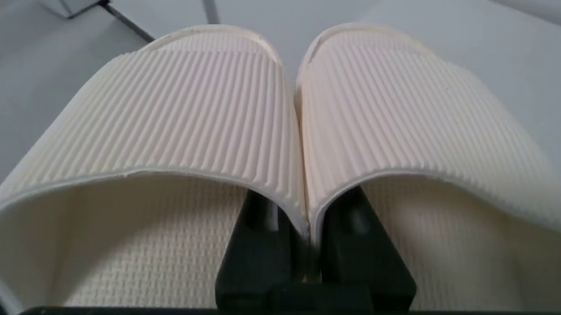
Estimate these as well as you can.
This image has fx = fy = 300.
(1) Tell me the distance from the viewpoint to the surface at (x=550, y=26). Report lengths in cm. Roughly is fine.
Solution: ~41 centimeters
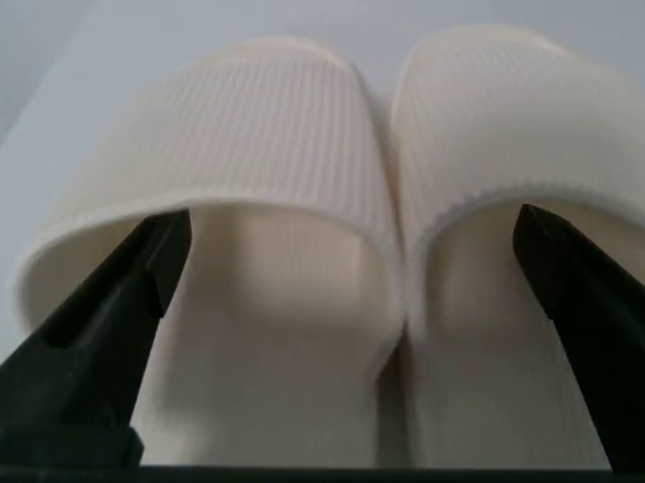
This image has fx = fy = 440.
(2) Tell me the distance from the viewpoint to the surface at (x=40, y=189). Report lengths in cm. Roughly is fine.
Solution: ~20 centimeters
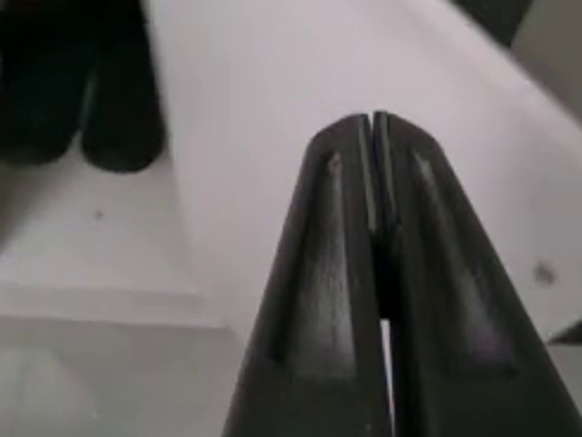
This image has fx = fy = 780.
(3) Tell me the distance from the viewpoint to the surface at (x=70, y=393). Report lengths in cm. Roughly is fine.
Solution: ~105 centimeters
